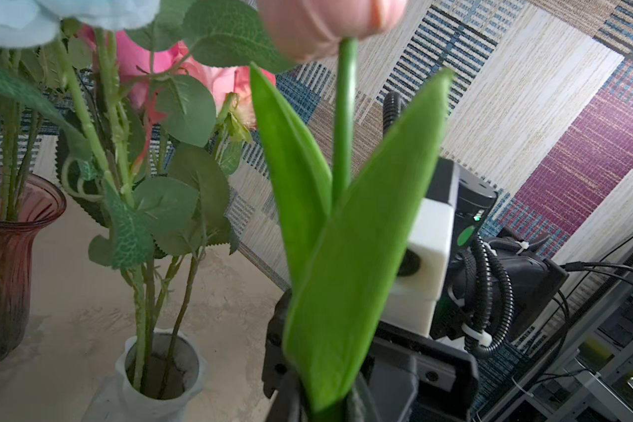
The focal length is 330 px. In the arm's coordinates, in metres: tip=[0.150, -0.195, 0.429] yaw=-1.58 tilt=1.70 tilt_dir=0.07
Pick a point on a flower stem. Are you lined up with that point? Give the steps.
Flower stem: pixel (348, 45)
Where the gripper would land if it went straight down: below the image
Offset right in the image ≈ -0.038 m
Offset up in the image ≈ 0.006 m
Image right, in the arm's axes = (cos(yaw), sin(yaw)) = (cos(-1.58), sin(-1.58)) = (-0.009, -1.000)
Image up, in the arm's axes = (-sin(yaw), cos(yaw)) = (1.000, -0.009)
Move = offset right × image right + offset up × image up = -0.038 × (-0.009, -1.000) + 0.006 × (1.000, -0.009) = (0.006, 0.038) m
New position = tip + move = (0.150, -0.195) + (0.006, 0.038) = (0.156, -0.157) m
Length of the move = √(0.006² + 0.038²) = 0.038 m
Lined up (within 0.02 m)? 0.038 ≥ 0.02, so no
